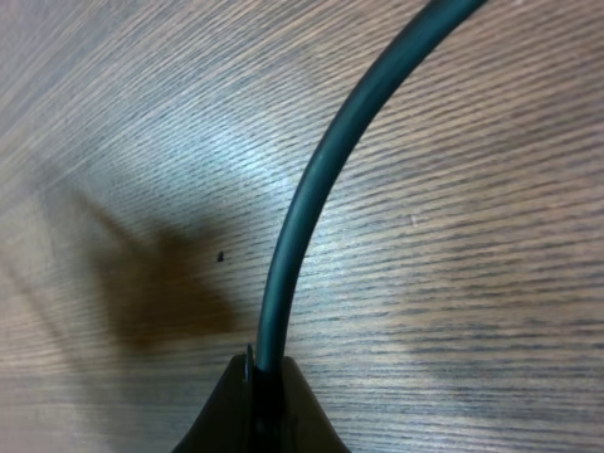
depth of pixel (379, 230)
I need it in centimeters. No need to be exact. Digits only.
12
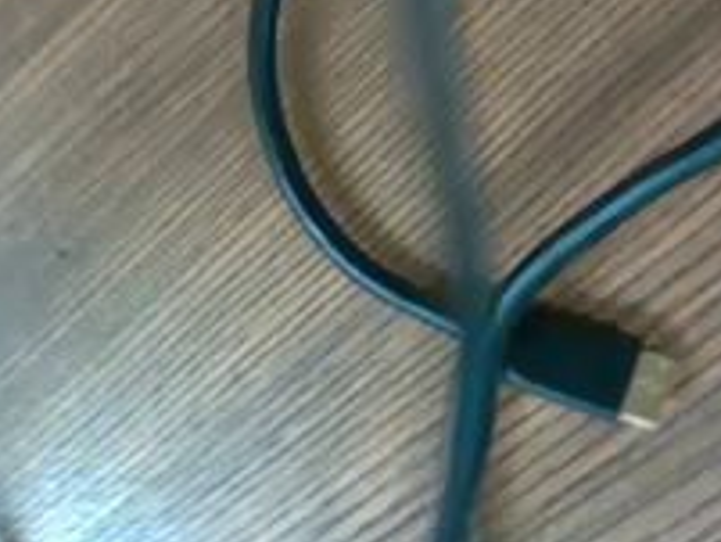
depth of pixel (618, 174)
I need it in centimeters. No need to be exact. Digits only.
22
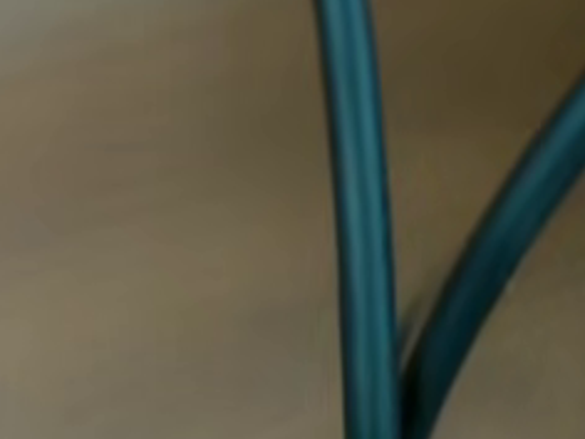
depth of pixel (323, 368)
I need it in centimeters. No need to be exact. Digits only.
38
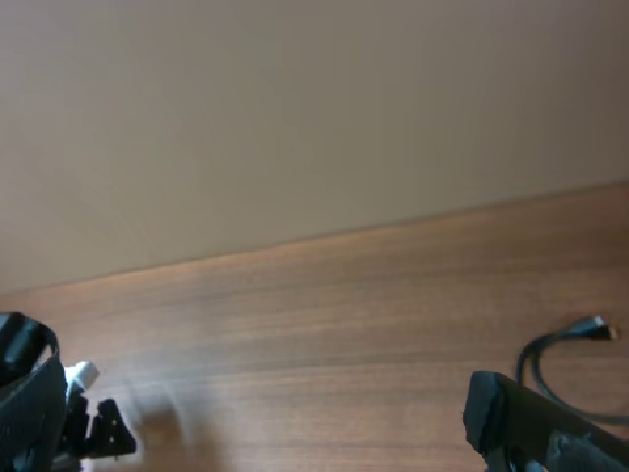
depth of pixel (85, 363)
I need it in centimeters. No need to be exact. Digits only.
53
